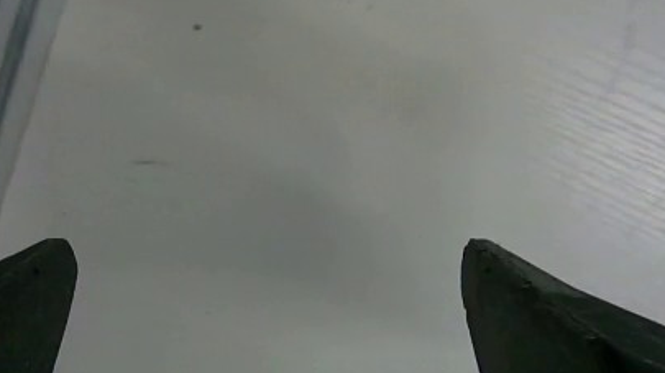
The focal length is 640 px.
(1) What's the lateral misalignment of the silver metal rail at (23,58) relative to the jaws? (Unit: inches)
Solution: Left by 4.1 inches.
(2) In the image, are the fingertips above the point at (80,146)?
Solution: No.
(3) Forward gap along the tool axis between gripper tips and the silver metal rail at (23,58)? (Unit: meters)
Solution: 0.125 meters.
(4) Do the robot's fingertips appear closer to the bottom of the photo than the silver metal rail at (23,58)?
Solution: Yes.
